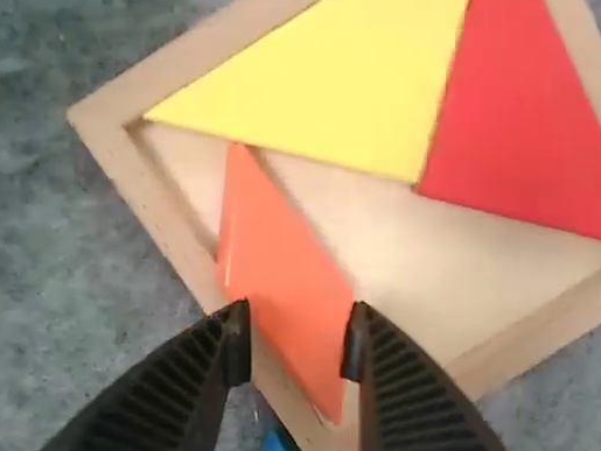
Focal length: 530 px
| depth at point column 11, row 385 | 5.4 inches |
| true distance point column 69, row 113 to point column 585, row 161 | 5.1 inches |
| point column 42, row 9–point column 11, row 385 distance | 3.8 inches |
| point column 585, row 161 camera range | 5.6 inches |
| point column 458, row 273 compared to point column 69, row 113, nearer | Point column 69, row 113 |
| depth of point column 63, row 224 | 5.2 inches |
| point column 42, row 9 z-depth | 4.8 inches |
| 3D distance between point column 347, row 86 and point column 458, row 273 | 2.4 inches |
